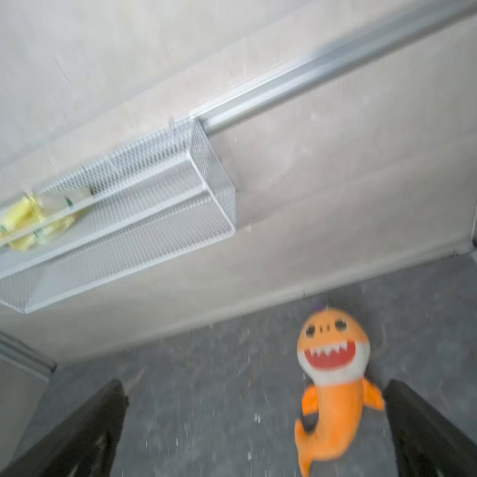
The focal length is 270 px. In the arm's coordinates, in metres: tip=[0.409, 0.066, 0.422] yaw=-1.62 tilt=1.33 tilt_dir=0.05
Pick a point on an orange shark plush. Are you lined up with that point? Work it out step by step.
Orange shark plush: pixel (333, 371)
Going straight down, the gripper lands: below the image
Offset right in the image ≈ -0.010 m
Offset up in the image ≈ 0.149 m
Image right, in the arm's axes = (cos(yaw), sin(yaw)) = (cos(-1.62), sin(-1.62)) = (-0.049, -0.999)
Image up, in the arm's axes = (-sin(yaw), cos(yaw)) = (0.999, -0.049)
Move = offset right × image right + offset up × image up = -0.010 × (-0.049, -0.999) + 0.149 × (0.999, -0.049) = (0.149, 0.003) m
New position = tip + move = (0.409, 0.066) + (0.149, 0.003) = (0.558, 0.069) m
Distance to move = √(0.149² + 0.003²) = 0.149 m
Lined up (within 0.02 m)? 0.149 ≥ 0.02, so no
